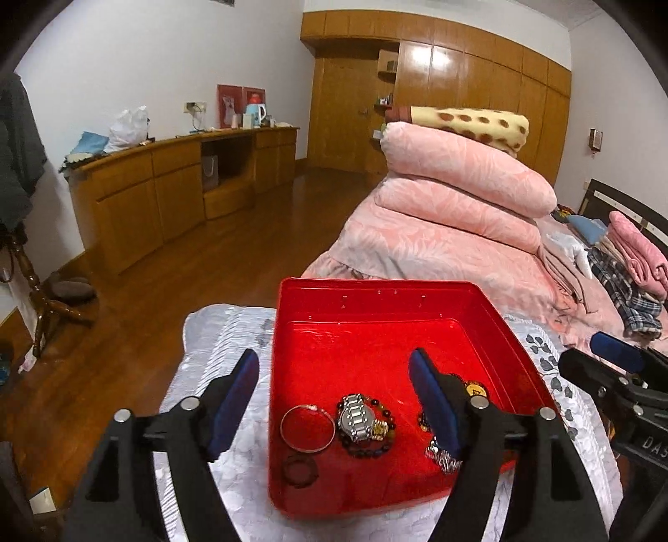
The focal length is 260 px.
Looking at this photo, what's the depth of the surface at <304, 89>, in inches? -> 111.6 in
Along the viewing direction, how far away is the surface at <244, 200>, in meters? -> 1.818 m
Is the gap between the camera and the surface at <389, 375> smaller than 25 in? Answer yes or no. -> yes
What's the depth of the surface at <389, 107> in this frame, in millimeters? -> 2623 mm
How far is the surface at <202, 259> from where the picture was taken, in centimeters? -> 126.6 cm
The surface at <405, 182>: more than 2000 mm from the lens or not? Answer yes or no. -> no
